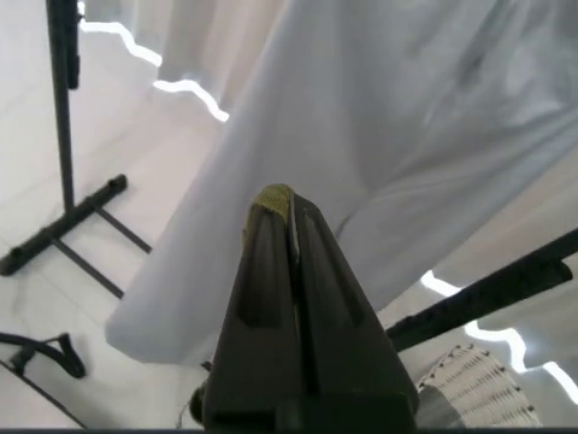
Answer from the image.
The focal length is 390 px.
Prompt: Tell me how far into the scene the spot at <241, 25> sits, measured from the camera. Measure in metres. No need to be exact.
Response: 1.2

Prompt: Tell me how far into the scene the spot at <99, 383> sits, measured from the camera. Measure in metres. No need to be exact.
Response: 0.8

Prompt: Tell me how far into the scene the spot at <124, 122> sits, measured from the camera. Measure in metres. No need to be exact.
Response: 1.2

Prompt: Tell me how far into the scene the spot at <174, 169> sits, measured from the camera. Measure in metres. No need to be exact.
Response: 1.2

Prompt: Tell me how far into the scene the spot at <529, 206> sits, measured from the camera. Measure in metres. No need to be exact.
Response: 1.1

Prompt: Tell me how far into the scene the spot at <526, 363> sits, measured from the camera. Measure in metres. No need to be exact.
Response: 1.4

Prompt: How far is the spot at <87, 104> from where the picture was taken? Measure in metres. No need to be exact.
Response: 1.2

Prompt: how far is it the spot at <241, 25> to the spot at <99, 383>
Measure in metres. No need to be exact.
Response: 1.1

